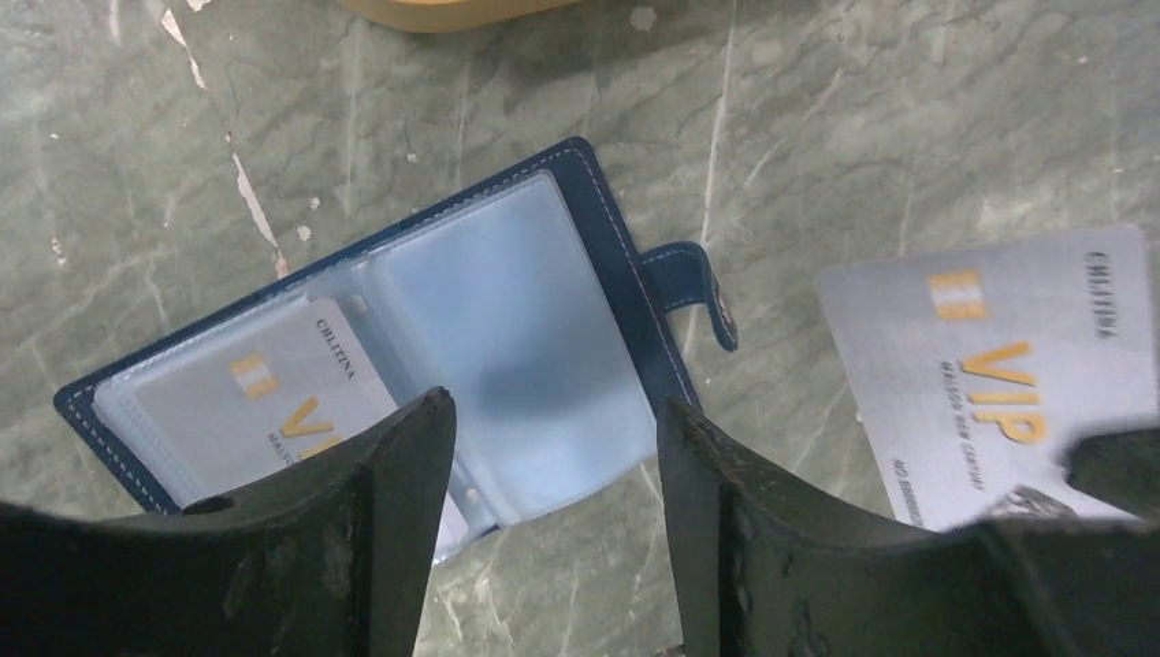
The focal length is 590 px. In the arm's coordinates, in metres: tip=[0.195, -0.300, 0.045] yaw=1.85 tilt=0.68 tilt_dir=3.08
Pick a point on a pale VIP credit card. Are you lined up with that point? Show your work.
Pale VIP credit card: pixel (992, 336)
Spot straight below the gripper: (535, 371)
Error right in the picture ~ 0.078 m
Error up in the picture ~ 0.025 m
Picture right, in the arm's axes = (cos(yaw), sin(yaw)) = (cos(1.85), sin(1.85)) = (-0.276, 0.961)
Picture up, in the arm's axes = (-sin(yaw), cos(yaw)) = (-0.961, -0.276)
Move = error right * picture right + error up * picture up = 0.078 * (-0.276, 0.961) + 0.025 * (-0.961, -0.276) = (-0.046, 0.068) m
Target = tip + move = (0.195, -0.300) + (-0.046, 0.068) = (0.149, -0.232) m
Distance to move = sqrt((-0.046)**2 + 0.068**2) = 0.082 m
Lined up (within 0.02 m)? 0.082 >= 0.02, so no
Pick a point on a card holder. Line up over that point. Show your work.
Card holder: pixel (501, 301)
Spot straight below the gripper: (535, 371)
Error right in the picture ~ -0.009 m
Error up in the picture ~ 0.021 m
Picture right, in the arm's axes = (cos(yaw), sin(yaw)) = (cos(1.85), sin(1.85)) = (-0.276, 0.961)
Picture up, in the arm's axes = (-sin(yaw), cos(yaw)) = (-0.961, -0.276)
Move = error right * picture right + error up * picture up = -0.009 * (-0.276, 0.961) + 0.021 * (-0.961, -0.276) = (-0.018, -0.014) m
Target = tip + move = (0.195, -0.300) + (-0.018, -0.014) = (0.177, -0.314) m
Distance to move = sqrt((-0.018)**2 + (-0.014)**2) = 0.023 m
Lined up before moving (within 0.02 m)? 0.023 >= 0.02, so no
